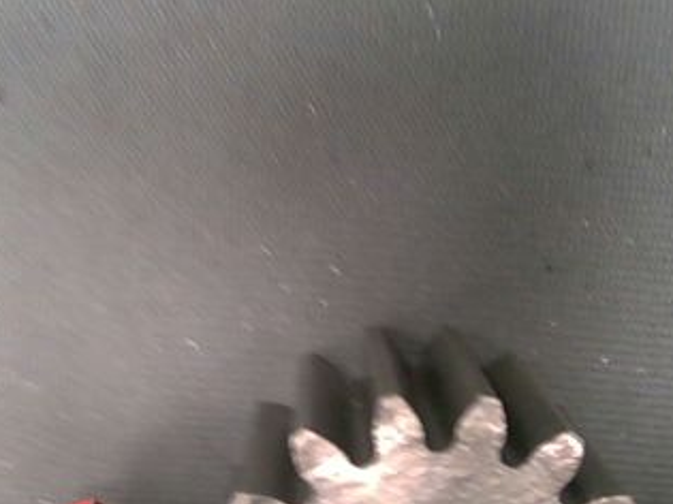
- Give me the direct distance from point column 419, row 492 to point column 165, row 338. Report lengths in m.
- 0.036 meters.
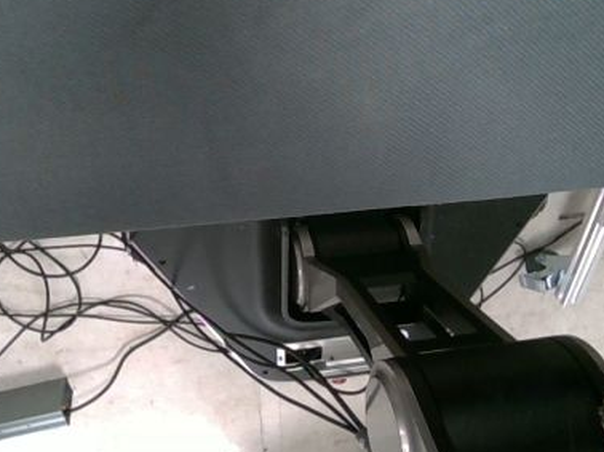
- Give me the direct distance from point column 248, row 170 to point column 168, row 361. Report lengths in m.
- 1.229 meters.
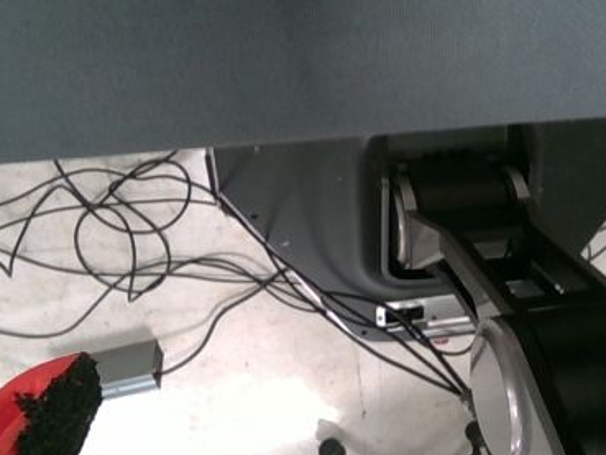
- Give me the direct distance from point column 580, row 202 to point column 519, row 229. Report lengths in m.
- 0.172 meters.
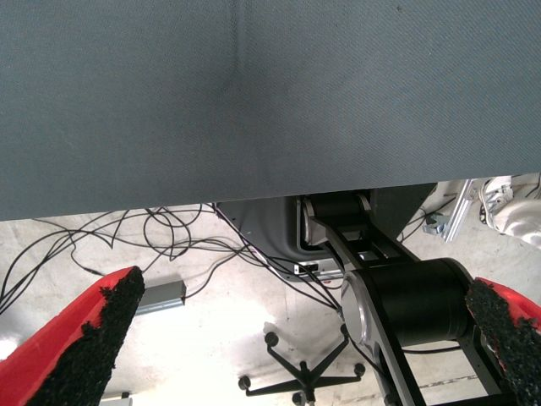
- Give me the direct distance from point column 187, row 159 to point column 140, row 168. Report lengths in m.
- 0.022 meters.
